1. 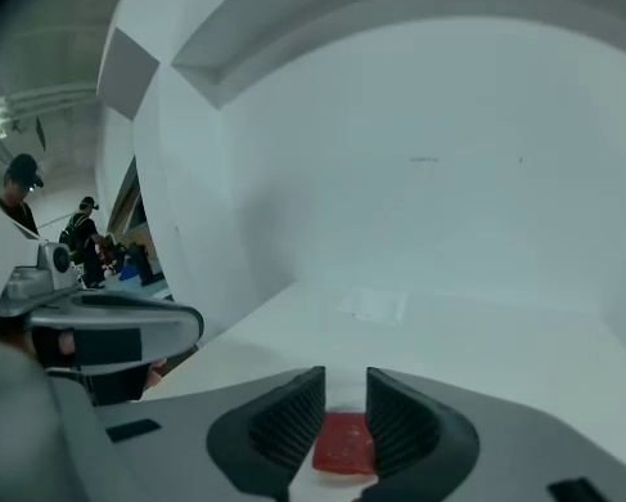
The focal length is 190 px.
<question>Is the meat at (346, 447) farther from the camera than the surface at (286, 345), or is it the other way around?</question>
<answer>surface at (286, 345)</answer>
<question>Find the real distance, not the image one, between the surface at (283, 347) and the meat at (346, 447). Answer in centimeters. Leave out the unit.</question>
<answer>19.7</answer>
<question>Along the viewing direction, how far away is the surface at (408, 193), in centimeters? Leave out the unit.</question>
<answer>32.8</answer>
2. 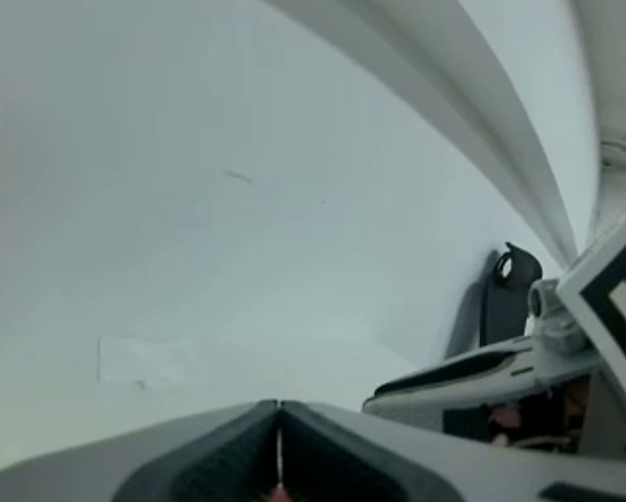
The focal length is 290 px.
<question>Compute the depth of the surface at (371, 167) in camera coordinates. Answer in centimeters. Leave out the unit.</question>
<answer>59.2</answer>
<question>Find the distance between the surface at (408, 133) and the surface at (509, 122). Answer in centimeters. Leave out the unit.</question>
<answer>44.6</answer>
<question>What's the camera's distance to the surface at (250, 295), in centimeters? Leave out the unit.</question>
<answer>48.7</answer>
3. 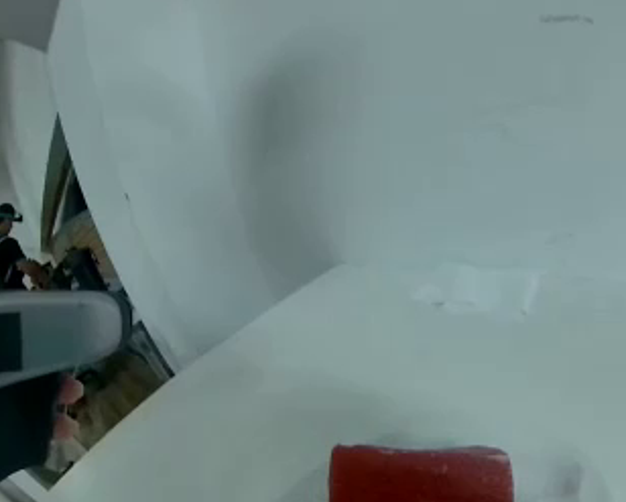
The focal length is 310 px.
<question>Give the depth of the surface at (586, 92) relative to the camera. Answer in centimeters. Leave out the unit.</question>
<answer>21.7</answer>
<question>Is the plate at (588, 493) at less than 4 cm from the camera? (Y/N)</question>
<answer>N</answer>
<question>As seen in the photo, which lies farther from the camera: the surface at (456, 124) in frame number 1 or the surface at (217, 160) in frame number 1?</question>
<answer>surface at (217, 160) in frame number 1</answer>
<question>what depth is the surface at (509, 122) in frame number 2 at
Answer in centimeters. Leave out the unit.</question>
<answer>79.9</answer>
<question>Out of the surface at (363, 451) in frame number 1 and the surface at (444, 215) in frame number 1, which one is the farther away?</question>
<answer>surface at (444, 215) in frame number 1</answer>
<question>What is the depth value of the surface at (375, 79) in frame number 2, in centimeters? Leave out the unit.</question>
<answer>54.7</answer>
